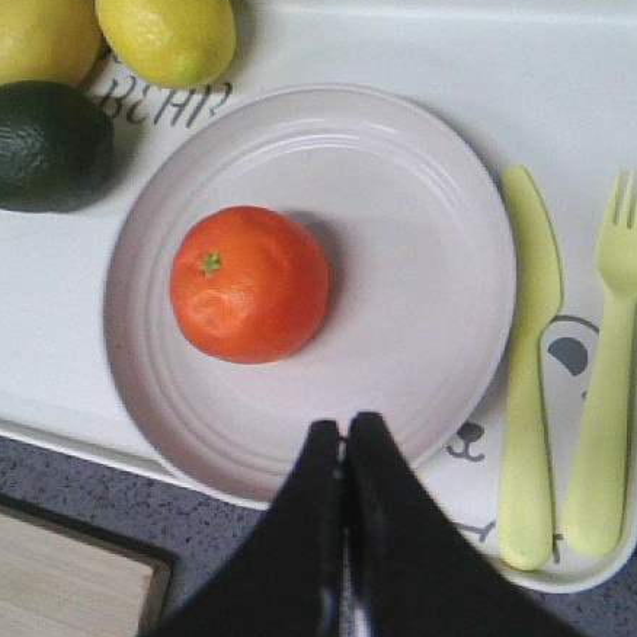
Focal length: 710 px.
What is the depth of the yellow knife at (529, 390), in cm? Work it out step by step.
Real size ~ 16.6 cm
Edge pixels: (527, 569), (532, 181)
Size in pixels = sqrt((532 - 527)**2 + (569 - 181)**2) = 388 px
Depth = focal length * real size / size in pixels = 710 * 16.6 / 388 = 30.4 cm
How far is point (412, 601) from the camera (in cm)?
6.6
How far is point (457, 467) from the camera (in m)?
0.305
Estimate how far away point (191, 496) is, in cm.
33.7
